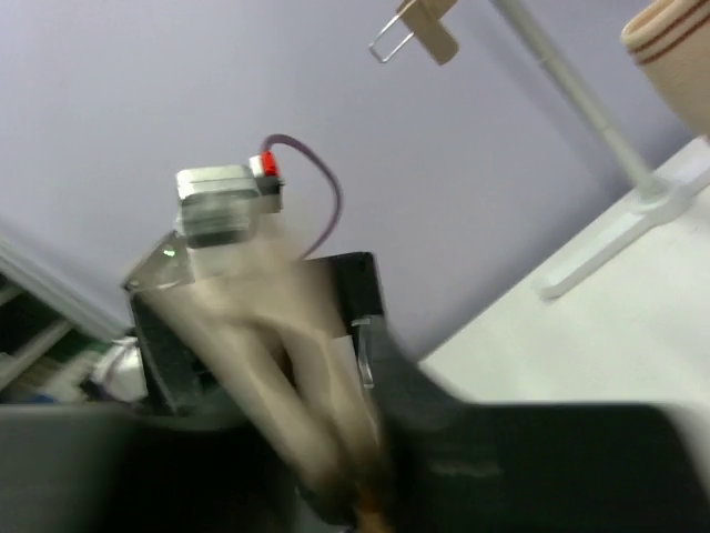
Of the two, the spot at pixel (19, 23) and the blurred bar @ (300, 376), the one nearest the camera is the blurred bar @ (300, 376).
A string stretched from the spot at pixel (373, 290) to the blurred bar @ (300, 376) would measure 16.9 centimetres.
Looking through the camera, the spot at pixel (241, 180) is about 24.4 centimetres away.
